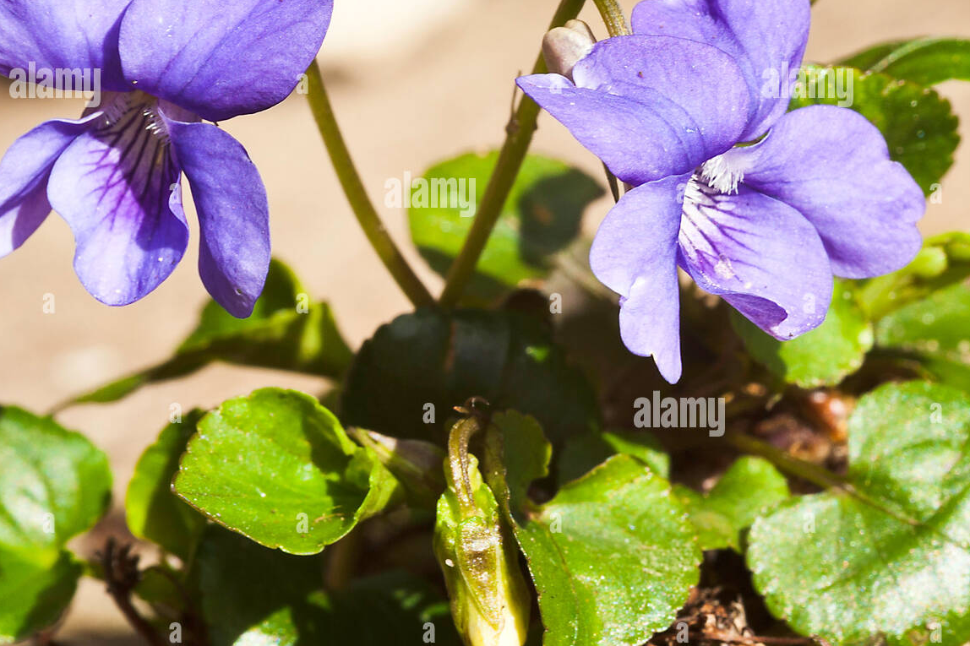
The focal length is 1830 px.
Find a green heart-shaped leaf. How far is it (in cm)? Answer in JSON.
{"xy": [596, 550], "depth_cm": 8.8}
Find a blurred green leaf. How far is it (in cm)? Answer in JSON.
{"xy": [248, 341], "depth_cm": 10.1}
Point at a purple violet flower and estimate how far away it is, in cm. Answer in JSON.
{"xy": [729, 158], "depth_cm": 8.3}
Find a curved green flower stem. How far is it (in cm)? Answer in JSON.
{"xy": [319, 110], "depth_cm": 9.2}
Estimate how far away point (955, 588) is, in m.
0.090
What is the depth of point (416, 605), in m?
0.097
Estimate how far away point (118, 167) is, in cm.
8.4
